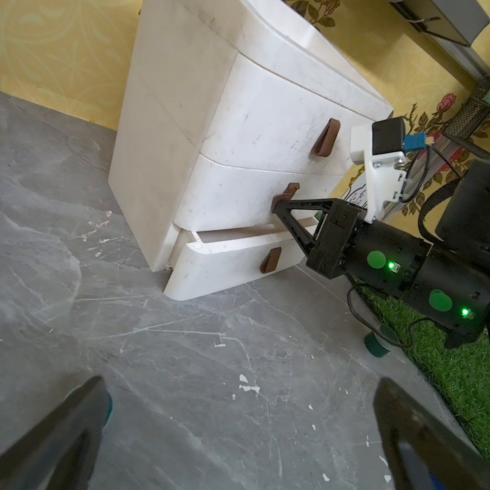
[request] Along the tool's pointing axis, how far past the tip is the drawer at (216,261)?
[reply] 19.0 cm
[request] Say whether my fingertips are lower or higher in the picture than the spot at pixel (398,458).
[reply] Higher
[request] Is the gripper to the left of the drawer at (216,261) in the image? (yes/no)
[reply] No
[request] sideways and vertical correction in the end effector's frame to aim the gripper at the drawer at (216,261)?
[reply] 2.2 cm to the left; 6.6 cm down
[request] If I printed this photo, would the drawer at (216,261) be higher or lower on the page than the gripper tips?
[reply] Higher
